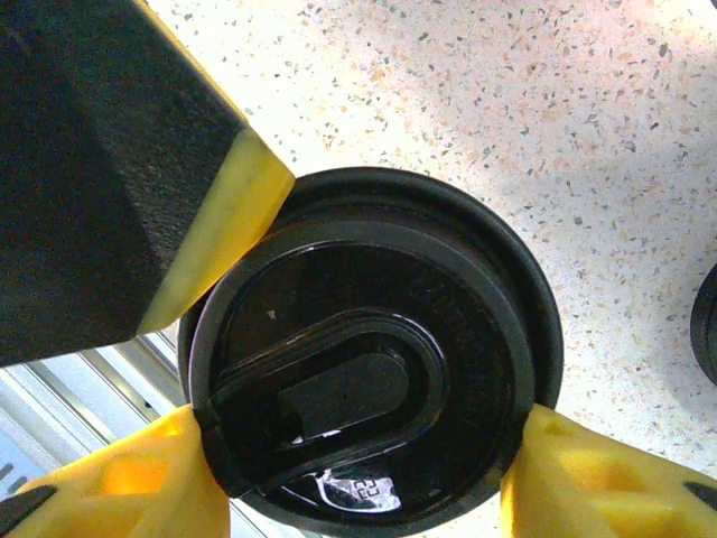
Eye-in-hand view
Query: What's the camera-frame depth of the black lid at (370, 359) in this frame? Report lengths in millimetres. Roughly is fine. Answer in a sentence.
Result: The depth at the black lid at (370, 359) is 85 mm.
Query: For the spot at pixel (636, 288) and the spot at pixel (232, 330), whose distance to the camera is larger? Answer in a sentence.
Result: Seen from the camera, of the spot at pixel (636, 288) and the spot at pixel (232, 330) the further one is the spot at pixel (636, 288).
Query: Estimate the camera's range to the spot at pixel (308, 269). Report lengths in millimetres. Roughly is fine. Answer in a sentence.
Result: Along the camera's viewing axis, the spot at pixel (308, 269) is 82 mm out.
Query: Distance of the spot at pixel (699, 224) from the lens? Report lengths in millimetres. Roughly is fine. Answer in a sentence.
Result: Along the camera's viewing axis, the spot at pixel (699, 224) is 189 mm out.
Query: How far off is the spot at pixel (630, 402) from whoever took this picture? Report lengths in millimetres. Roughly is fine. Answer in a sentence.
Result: Along the camera's viewing axis, the spot at pixel (630, 402) is 208 mm out.
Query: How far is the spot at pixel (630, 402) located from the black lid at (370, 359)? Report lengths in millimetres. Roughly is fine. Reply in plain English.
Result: Straight-line distance, the spot at pixel (630, 402) to the black lid at (370, 359): 183 mm.
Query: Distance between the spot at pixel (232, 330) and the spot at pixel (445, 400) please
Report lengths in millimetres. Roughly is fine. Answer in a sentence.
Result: Measured in 3D, the distance from the spot at pixel (232, 330) to the spot at pixel (445, 400) is 44 mm.
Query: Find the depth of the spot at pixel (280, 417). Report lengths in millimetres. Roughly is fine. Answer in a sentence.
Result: From where the picture was taken, the spot at pixel (280, 417) is about 88 mm away.
